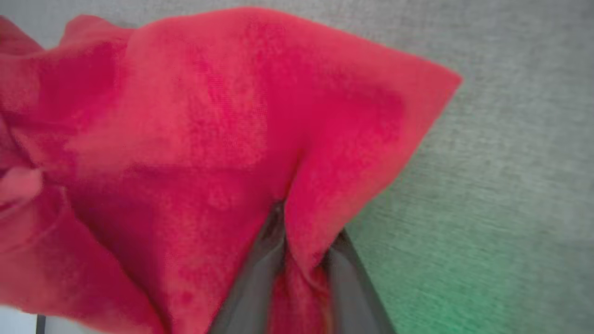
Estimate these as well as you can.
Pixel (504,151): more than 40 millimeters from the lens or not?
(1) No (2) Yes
2
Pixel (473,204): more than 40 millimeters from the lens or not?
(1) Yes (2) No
1
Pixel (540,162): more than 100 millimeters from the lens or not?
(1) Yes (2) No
2
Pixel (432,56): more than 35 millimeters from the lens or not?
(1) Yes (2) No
1
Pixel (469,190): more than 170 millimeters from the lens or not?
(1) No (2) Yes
1
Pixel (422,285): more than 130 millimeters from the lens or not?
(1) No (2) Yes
1
